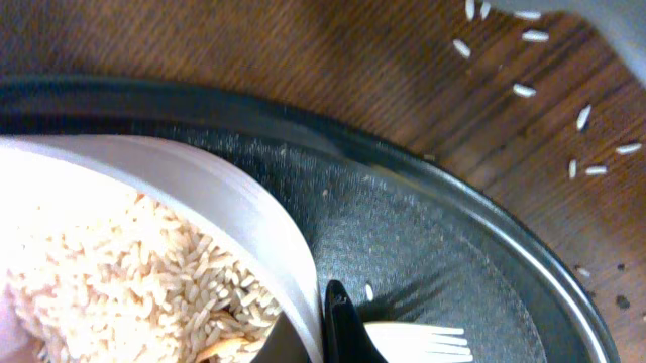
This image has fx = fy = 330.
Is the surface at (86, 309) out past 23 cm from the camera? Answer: no
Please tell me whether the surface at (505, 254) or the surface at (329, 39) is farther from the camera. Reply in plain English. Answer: Between the surface at (505, 254) and the surface at (329, 39), the object deeper in the scene is the surface at (505, 254).
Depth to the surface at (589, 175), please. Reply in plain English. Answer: The camera is separated from the surface at (589, 175) by 10.7 cm.
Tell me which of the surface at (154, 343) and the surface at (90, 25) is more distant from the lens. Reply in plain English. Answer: Between the surface at (154, 343) and the surface at (90, 25), the object deeper in the scene is the surface at (154, 343).
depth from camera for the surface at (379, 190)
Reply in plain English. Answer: The camera is separated from the surface at (379, 190) by 10.5 cm.
